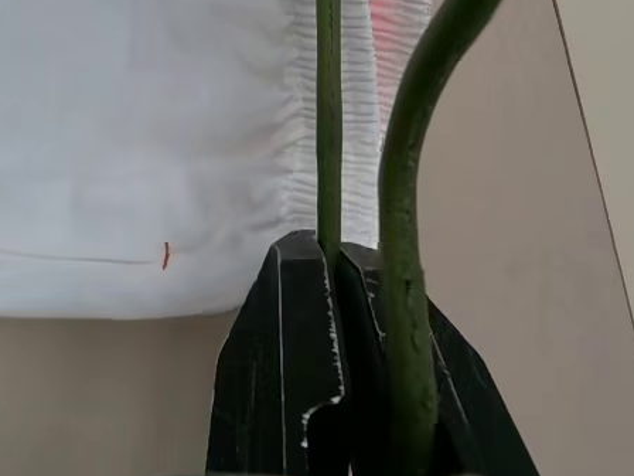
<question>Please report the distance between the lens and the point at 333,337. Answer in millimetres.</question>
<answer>64mm</answer>
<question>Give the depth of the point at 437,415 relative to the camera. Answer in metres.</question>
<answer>0.060m</answer>
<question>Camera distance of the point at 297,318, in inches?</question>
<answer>2.6in</answer>
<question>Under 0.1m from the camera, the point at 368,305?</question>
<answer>yes</answer>
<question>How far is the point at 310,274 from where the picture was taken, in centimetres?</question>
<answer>7.2cm</answer>
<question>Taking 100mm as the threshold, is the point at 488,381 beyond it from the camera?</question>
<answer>no</answer>
